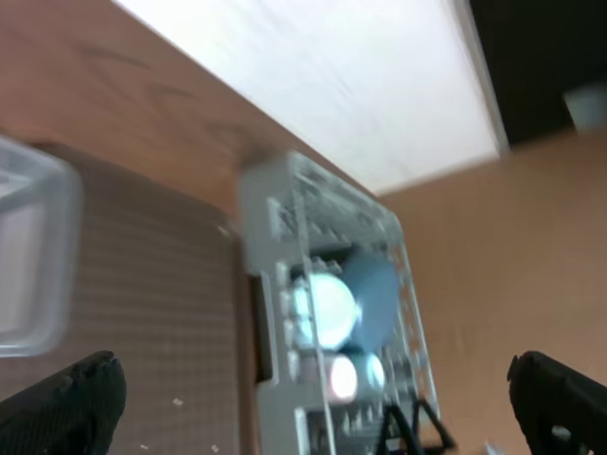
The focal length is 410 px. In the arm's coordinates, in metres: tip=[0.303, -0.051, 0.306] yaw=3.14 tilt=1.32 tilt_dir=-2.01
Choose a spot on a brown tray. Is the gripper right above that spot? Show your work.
Brown tray: at (148, 330)
Going straight down, the gripper lands: left of the picture
Offset right in the picture ≈ 0.178 m
Offset up in the picture ≈ 0.128 m
Picture right, in the arm's axes = (cos(yaw), sin(yaw)) = (cos(3.14), sin(3.14)) = (-1.000, 0.002)
Picture up, in the arm's axes = (-sin(yaw), cos(yaw)) = (-0.002, -1.000)
Move = offset right · picture right + offset up · picture up = 0.178 · (-1.000, 0.002) + 0.128 · (-0.002, -1.000) = (-0.178, -0.128) m
Target = tip + move = (0.303, -0.051) + (-0.178, -0.128) = (0.125, -0.179) m
Length of the move = √((-0.178)² + (-0.128)²) = 0.219 m
Lined up (within 0.02 m)? 0.219 ≥ 0.02, so no
